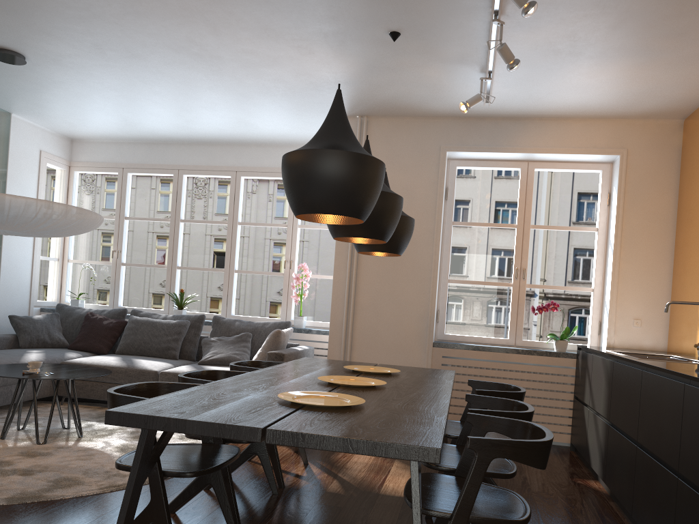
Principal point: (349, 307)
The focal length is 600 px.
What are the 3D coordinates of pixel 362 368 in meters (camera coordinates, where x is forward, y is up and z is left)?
(3.86, -0.39, -0.09)

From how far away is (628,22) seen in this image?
3412 mm

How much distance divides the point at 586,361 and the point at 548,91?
2062 mm

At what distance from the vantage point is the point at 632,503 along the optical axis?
3.19m

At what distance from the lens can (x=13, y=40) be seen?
169 inches

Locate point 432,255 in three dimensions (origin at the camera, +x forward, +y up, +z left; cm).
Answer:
(532, 46, -73)

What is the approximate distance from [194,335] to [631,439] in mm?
4139

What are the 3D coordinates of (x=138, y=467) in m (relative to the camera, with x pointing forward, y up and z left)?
(2.05, -0.54, 0.72)

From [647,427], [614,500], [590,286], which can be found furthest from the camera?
[590,286]

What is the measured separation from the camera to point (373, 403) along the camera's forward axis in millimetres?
2499

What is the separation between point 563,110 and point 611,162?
2.34 ft

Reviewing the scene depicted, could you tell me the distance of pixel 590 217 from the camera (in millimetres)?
50175

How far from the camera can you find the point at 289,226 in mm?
6547

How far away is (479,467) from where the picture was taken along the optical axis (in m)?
2.00

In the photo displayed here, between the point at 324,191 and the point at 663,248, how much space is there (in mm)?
3829

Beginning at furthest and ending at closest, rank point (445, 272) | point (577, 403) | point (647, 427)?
point (445, 272), point (577, 403), point (647, 427)

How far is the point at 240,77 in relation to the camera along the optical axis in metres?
4.69

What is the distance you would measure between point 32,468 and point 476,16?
365 cm

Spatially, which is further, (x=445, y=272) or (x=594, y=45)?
(x=445, y=272)

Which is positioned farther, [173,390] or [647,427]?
[647,427]

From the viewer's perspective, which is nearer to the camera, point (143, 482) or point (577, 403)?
point (143, 482)

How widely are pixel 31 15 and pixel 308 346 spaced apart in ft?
11.2

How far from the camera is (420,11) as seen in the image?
346 cm
